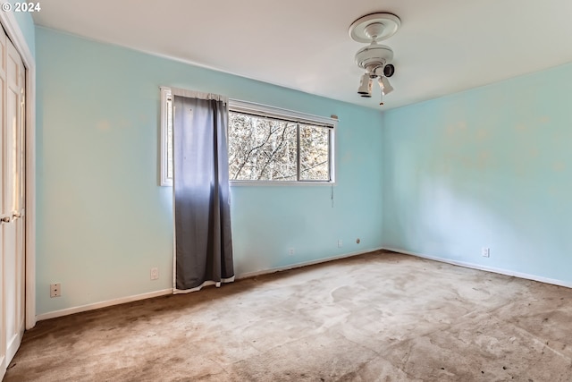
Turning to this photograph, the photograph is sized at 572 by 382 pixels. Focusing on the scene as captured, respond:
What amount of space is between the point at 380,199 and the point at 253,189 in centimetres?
260

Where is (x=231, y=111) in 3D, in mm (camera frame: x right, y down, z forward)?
(-667, -966, 3621)

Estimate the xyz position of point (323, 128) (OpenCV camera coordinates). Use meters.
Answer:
(0.57, -0.96, 4.57)

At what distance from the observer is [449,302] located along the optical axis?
2881 mm

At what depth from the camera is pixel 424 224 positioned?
475 cm

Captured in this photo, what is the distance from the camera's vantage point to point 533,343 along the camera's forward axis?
2.11 m

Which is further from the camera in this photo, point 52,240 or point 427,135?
point 427,135

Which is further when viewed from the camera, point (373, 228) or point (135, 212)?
point (373, 228)

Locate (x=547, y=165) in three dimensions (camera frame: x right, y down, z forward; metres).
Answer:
(3.06, -0.30, 3.49)

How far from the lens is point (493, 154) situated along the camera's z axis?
3943 mm

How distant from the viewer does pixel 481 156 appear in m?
4.07

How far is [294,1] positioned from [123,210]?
7.74 feet

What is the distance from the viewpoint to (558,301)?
288 cm

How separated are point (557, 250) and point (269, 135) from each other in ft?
12.1

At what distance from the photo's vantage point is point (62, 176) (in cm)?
258

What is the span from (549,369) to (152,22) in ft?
12.2

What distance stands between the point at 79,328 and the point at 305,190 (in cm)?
295

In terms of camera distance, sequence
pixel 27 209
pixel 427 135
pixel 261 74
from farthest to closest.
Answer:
pixel 427 135, pixel 261 74, pixel 27 209

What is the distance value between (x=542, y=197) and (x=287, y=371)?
3.63m

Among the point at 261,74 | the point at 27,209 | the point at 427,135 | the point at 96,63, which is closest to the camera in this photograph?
the point at 27,209

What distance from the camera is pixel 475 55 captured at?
3031mm

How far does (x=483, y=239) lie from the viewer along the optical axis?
13.3 feet

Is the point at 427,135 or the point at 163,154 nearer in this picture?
the point at 163,154
